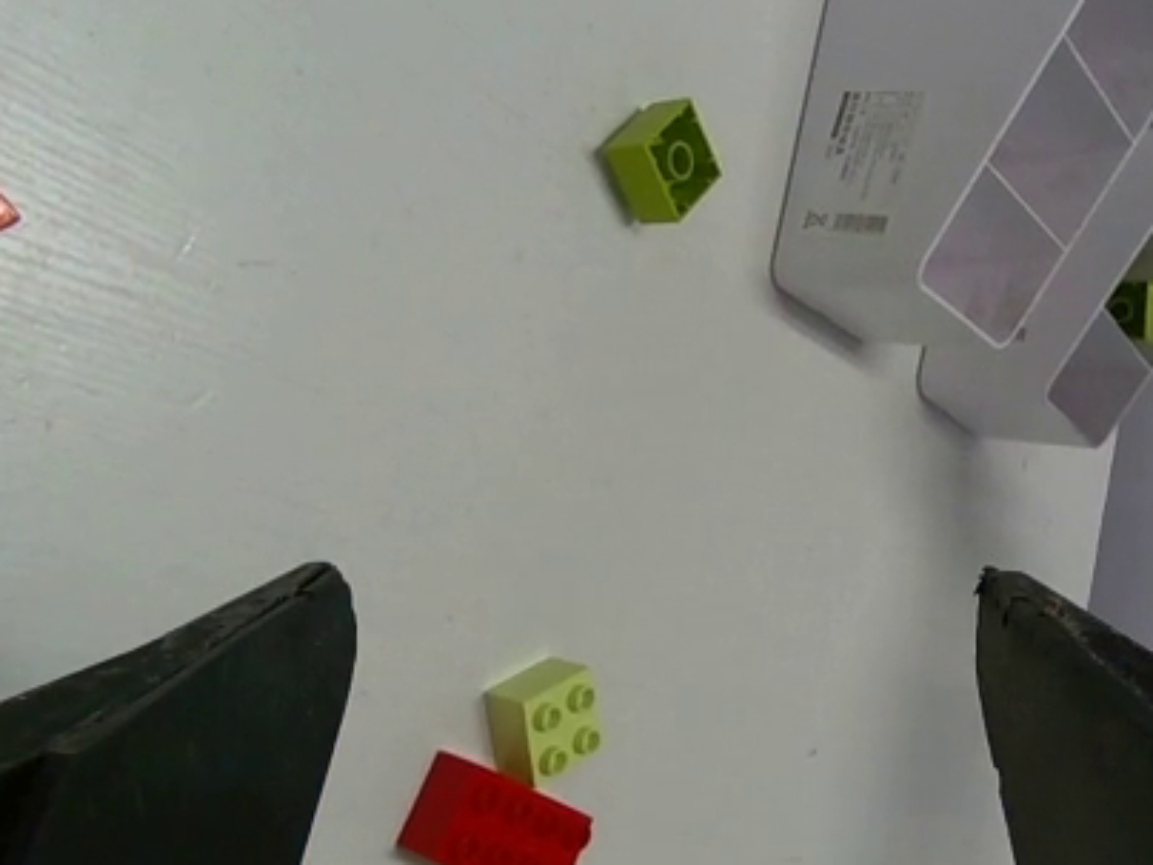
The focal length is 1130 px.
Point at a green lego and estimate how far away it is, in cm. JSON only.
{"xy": [660, 158], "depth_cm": 39.0}
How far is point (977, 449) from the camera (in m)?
0.660
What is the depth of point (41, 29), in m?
0.250
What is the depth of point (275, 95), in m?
0.296
